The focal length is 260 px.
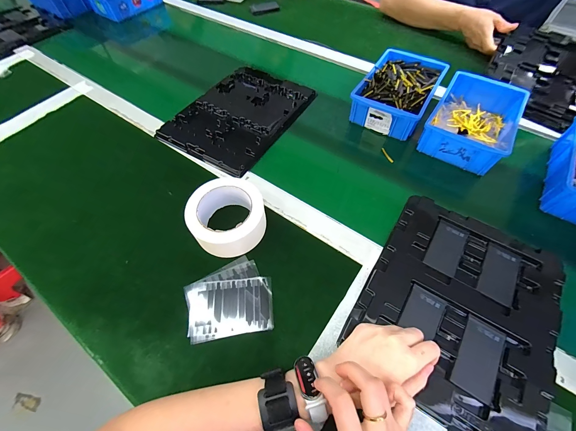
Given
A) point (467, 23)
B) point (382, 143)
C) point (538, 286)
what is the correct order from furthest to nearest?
point (467, 23)
point (382, 143)
point (538, 286)

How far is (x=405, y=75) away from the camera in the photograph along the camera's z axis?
1.752ft

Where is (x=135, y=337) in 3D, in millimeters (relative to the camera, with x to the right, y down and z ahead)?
(-200, 160, 340)

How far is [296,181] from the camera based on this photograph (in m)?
0.554

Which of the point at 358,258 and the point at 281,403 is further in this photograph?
the point at 358,258

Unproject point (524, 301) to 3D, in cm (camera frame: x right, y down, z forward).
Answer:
(31.2, 11.3, 34.2)

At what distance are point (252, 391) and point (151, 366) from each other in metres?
0.143

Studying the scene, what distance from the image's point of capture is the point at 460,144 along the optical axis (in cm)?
44.6

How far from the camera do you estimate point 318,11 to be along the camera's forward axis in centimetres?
84.1

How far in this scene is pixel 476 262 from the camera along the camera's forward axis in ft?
1.232

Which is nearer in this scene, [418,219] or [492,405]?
[492,405]

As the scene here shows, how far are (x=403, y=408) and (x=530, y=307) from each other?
24.0cm

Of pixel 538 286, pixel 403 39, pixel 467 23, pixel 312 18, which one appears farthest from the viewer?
pixel 312 18

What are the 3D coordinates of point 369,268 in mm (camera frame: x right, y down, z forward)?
(118, 78, 377)

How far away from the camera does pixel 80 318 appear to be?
355 mm

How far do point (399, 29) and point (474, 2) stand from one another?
20.6cm

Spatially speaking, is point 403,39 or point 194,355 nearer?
point 194,355

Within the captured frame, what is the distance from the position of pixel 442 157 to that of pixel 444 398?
15.00 inches

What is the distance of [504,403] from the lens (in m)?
0.284

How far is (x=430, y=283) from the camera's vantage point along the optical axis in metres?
0.357

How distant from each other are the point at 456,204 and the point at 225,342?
0.489 meters

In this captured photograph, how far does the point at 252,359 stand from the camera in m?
0.318

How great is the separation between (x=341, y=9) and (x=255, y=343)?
99.7 cm
